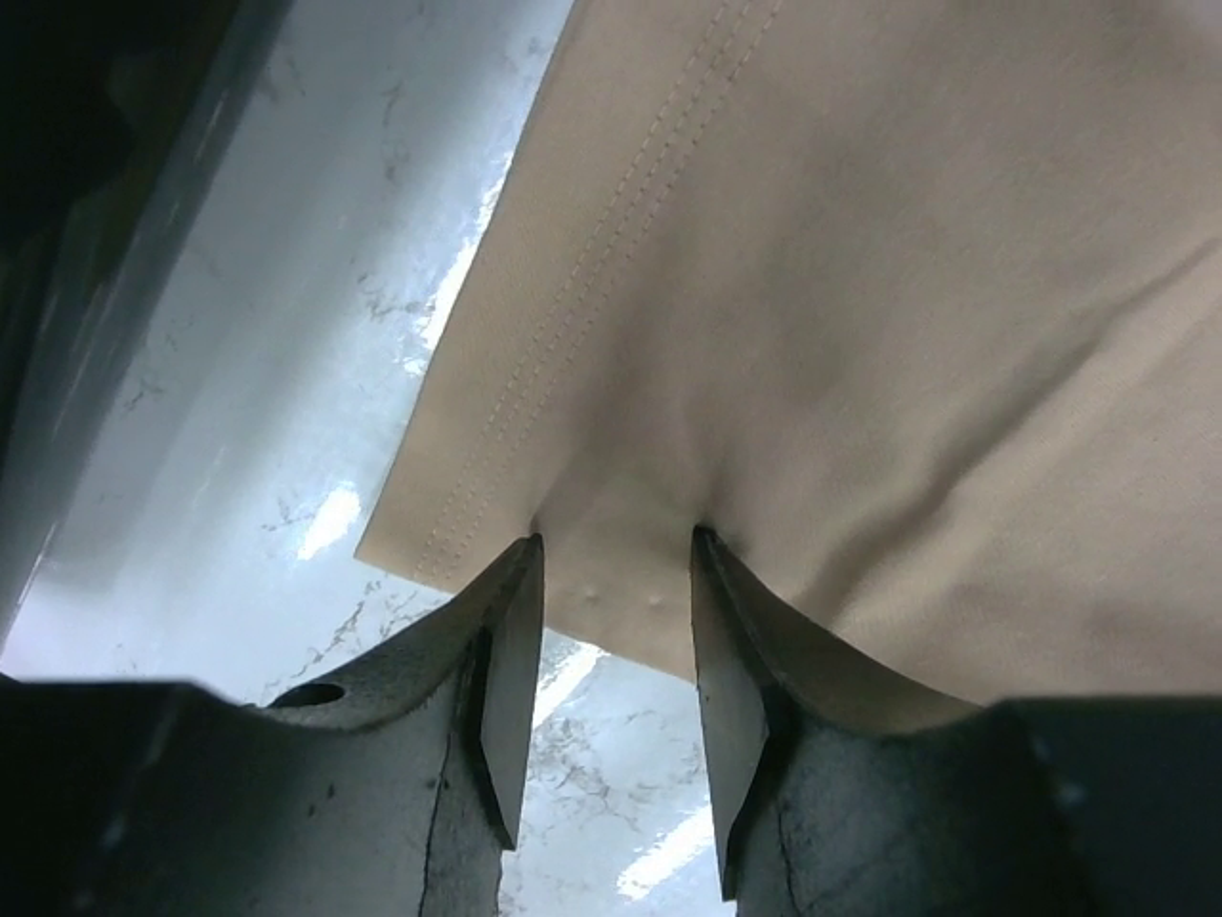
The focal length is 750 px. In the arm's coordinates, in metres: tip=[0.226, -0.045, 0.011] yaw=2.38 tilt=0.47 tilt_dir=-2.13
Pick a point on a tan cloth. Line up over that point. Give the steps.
Tan cloth: pixel (846, 281)
Going straight down, the gripper lands at: (616, 543)
Offset right in the image ~ 0.039 m
Offset up in the image ~ 0.054 m
Image right, in the arm's axes = (cos(yaw), sin(yaw)) = (cos(2.38), sin(2.38)) = (-0.724, 0.690)
Image up, in the arm's axes = (-sin(yaw), cos(yaw)) = (-0.690, -0.724)
Move = offset right * image right + offset up * image up = 0.039 * (-0.724, 0.690) + 0.054 * (-0.690, -0.724) = (-0.065, -0.012) m
Target = tip + move = (0.226, -0.045) + (-0.065, -0.012) = (0.161, -0.057) m
Length of the move = sqrt((-0.065)**2 + (-0.012)**2) = 0.066 m
Lined up before moving (within 0.02 m)? 0.066 >= 0.02, so no
